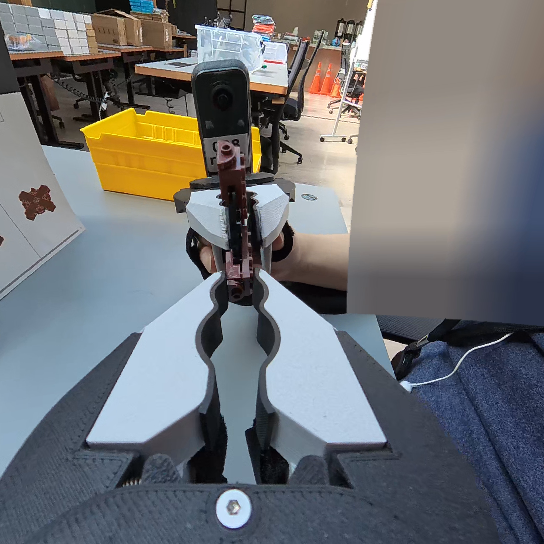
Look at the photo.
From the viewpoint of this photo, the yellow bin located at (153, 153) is 50.3 centimetres away.
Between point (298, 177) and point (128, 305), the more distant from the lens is point (298, 177).
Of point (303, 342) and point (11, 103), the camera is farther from point (11, 103).
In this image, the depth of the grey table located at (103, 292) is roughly 33.8 centimetres.
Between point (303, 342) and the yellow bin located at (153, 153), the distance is 51.3 centimetres.
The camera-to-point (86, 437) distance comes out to 5.8 centimetres.
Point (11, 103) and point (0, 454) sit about 36.9 centimetres from each other.
